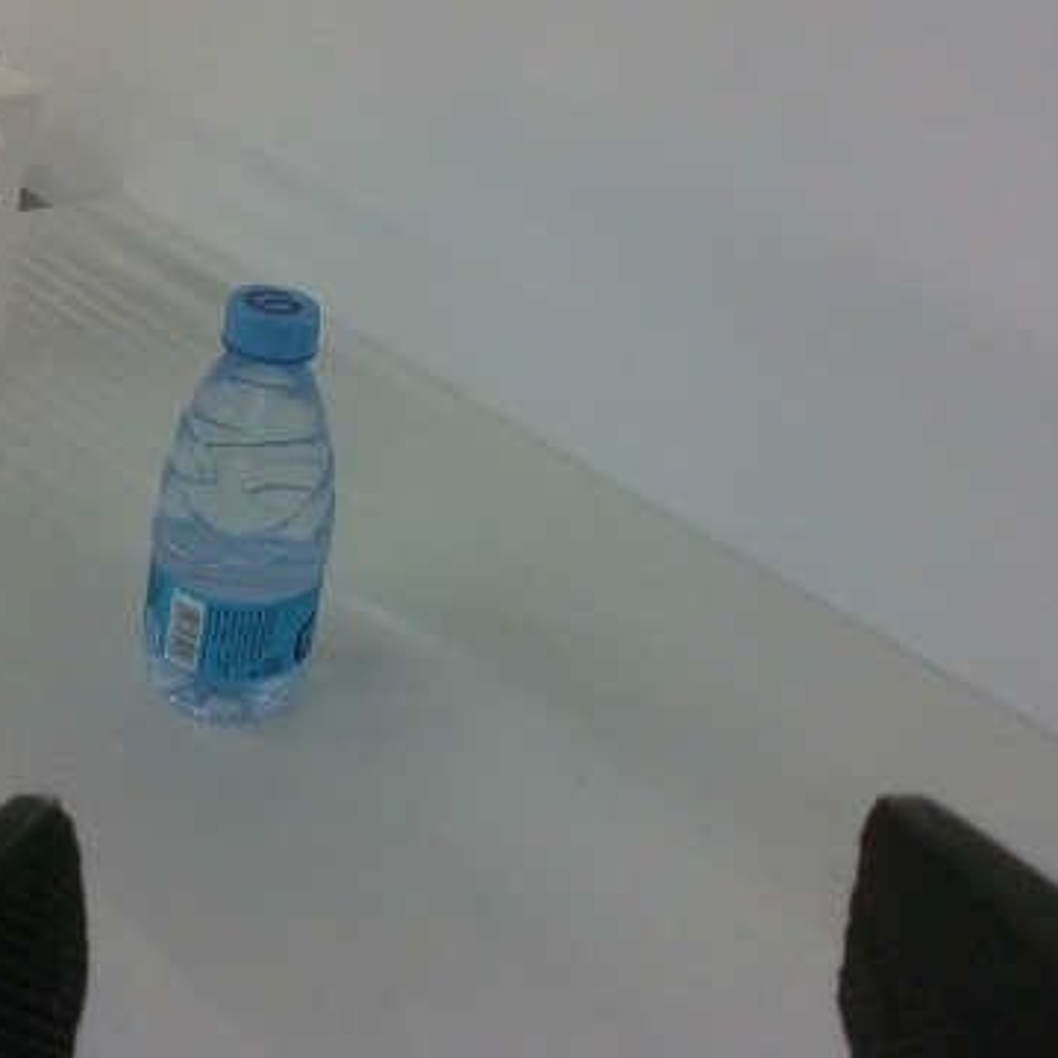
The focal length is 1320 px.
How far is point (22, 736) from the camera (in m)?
0.47
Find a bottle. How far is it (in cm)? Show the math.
Position in the image: (245, 486)
Opposite edges: (159, 489), (333, 518)
Apparent size = √((333 - 159)² + (518 - 489)²) = 176 px
Physical size ≈ 6.1 cm
Distance from the camera = focal length × physical size / apparent size = 1320 × 6.1 / 176 = 45.7 cm
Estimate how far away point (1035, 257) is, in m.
0.55
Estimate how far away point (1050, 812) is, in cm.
55.8
